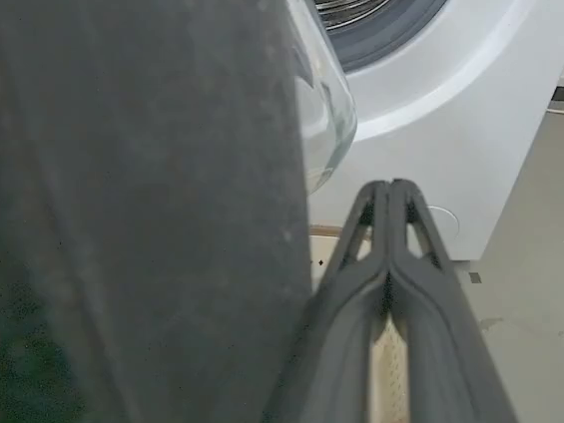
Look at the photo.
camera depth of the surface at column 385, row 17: 48 cm
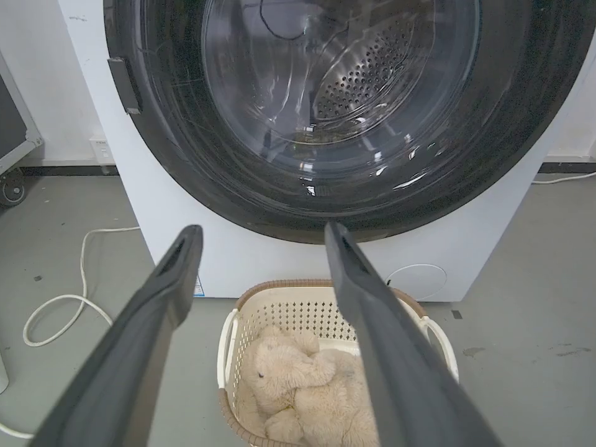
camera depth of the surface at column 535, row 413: 51 cm
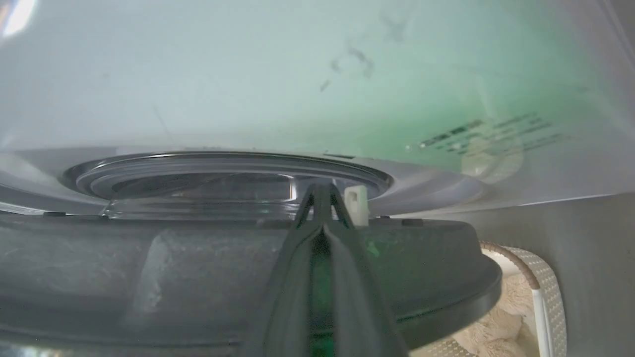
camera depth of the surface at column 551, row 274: 34 cm
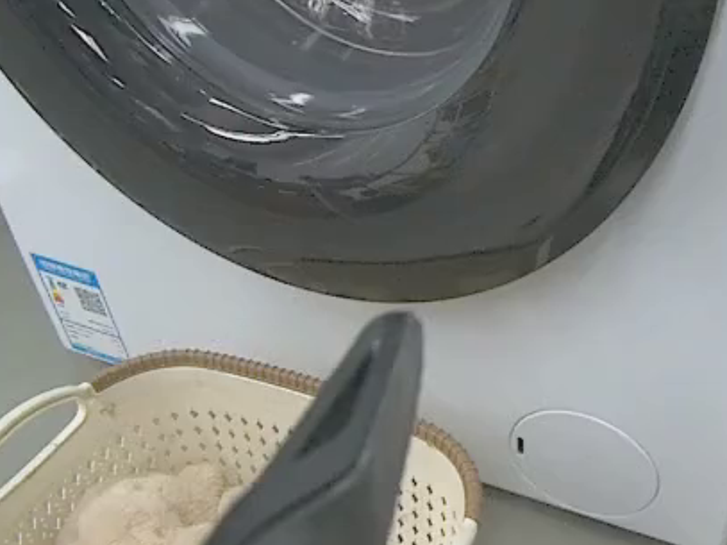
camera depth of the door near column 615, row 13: 36 cm
